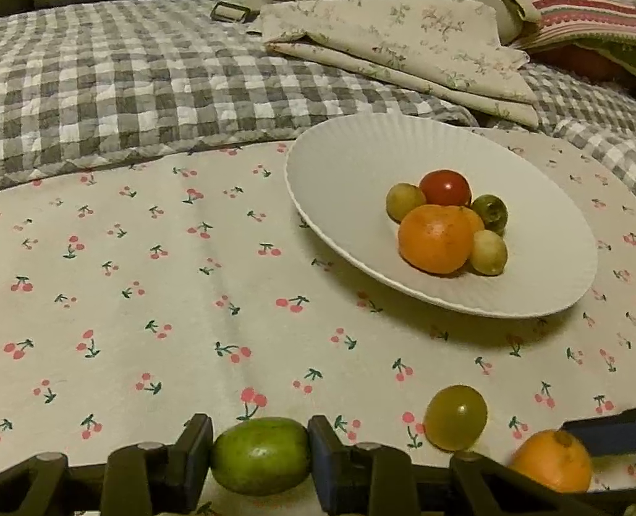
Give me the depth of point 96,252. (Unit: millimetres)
253
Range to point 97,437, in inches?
6.7
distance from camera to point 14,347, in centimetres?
19.6
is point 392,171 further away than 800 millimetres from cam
No
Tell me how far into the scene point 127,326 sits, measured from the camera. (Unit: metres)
0.215
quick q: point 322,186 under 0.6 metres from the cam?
Yes
